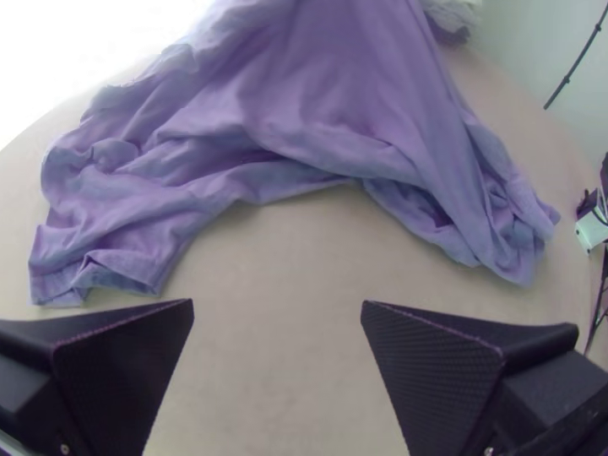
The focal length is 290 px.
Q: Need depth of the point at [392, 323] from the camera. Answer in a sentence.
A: The point at [392, 323] sits 8.9 centimetres from the camera.
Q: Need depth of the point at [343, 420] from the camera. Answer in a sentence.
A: The point at [343, 420] sits 18.1 centimetres from the camera.
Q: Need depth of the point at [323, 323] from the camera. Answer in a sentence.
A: The point at [323, 323] sits 21.2 centimetres from the camera.
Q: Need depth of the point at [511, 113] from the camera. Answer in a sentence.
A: The point at [511, 113] sits 39.6 centimetres from the camera.
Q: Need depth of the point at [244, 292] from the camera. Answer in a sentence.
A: The point at [244, 292] sits 21.5 centimetres from the camera.
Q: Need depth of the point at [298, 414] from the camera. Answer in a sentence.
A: The point at [298, 414] sits 18.0 centimetres from the camera.
